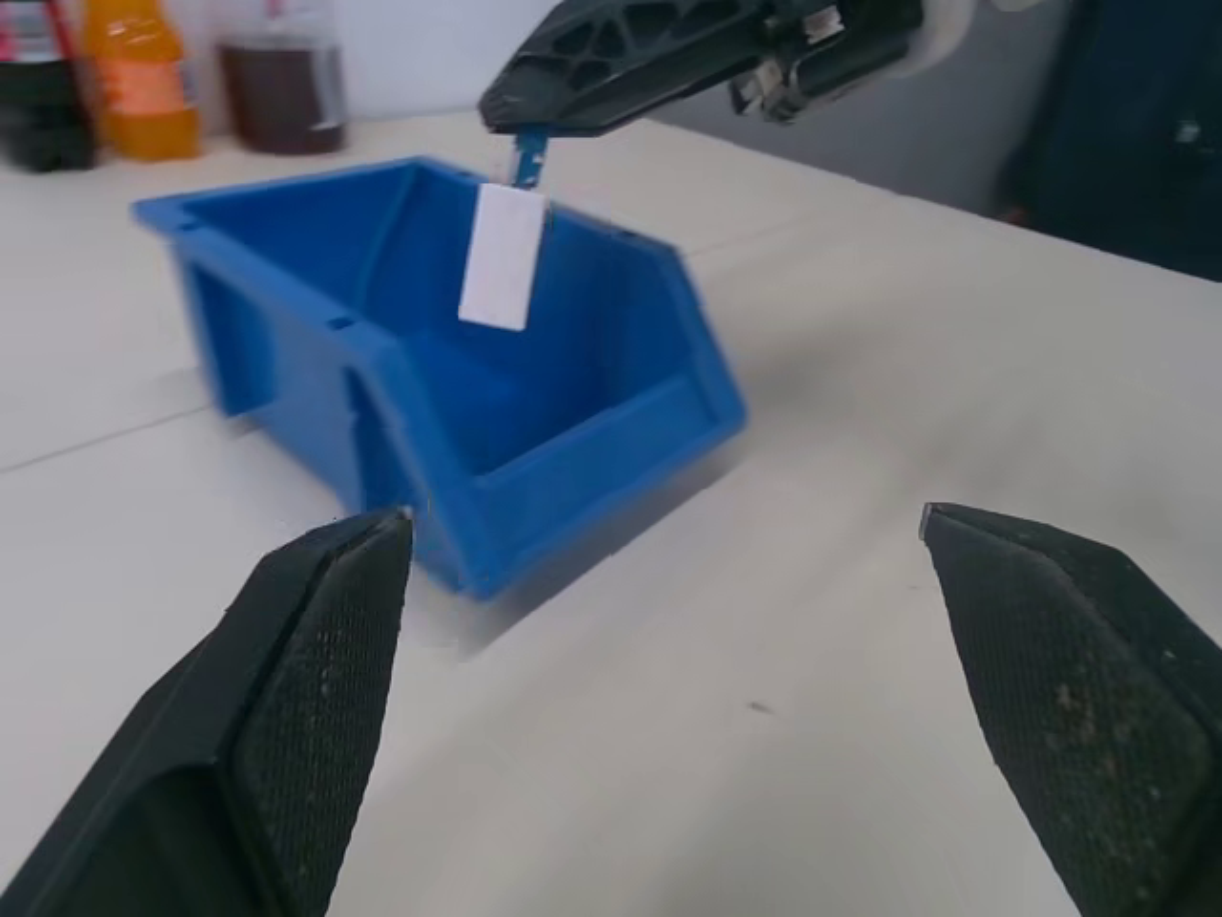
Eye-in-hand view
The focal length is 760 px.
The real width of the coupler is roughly 18 mm.
